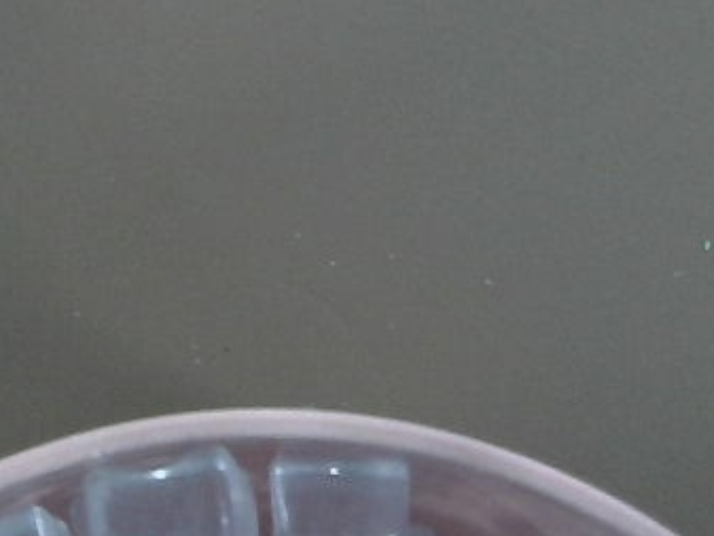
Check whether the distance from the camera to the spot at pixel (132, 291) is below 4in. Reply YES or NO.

NO

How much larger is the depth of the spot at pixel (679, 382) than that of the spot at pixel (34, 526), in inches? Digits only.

2.8

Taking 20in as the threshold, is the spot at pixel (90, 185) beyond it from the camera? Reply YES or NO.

NO

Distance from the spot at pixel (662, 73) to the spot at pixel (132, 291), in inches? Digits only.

5.4

